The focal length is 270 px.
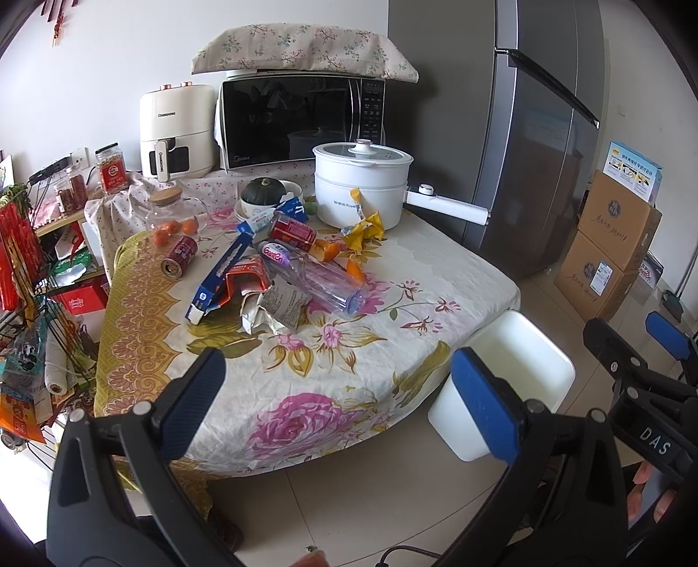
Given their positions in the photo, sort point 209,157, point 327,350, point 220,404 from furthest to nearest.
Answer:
point 209,157 → point 327,350 → point 220,404

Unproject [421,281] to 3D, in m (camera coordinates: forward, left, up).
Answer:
(0.476, -0.154, -0.014)

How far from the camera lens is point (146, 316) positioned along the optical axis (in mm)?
368

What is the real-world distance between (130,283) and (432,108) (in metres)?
0.939

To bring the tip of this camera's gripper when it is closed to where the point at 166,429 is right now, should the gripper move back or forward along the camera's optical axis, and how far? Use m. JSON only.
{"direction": "back", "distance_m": 0.071}

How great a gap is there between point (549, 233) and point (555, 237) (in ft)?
0.341

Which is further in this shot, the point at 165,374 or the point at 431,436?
the point at 431,436

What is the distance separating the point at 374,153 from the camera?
0.563 metres

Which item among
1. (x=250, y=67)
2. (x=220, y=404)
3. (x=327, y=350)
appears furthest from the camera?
(x=250, y=67)

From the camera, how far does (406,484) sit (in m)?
0.423

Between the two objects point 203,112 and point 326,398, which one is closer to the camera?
point 326,398

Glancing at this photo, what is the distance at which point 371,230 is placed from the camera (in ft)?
1.857

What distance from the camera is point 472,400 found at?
0.088 meters

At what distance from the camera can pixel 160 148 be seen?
1.718ft

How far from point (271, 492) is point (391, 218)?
0.661m

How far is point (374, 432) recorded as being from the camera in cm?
40.2

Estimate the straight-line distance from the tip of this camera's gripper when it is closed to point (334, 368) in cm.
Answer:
21.6

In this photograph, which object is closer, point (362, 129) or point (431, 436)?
point (431, 436)

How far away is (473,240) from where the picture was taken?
0.693 metres

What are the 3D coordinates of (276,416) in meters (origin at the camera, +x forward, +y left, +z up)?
(0.273, 0.071, -0.165)

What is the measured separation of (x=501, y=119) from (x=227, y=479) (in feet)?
3.378

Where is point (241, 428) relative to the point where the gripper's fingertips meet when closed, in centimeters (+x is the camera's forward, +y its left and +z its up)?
(12.4, 10.9, -14.1)

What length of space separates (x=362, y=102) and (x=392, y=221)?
1.167 feet

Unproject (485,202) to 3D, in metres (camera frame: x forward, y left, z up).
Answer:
(0.618, -0.393, 0.192)

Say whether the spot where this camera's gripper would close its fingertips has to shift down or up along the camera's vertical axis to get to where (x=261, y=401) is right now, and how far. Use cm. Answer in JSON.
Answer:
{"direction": "down", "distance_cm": 11.5}

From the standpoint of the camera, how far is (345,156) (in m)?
0.510

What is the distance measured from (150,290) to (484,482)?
2.701 feet
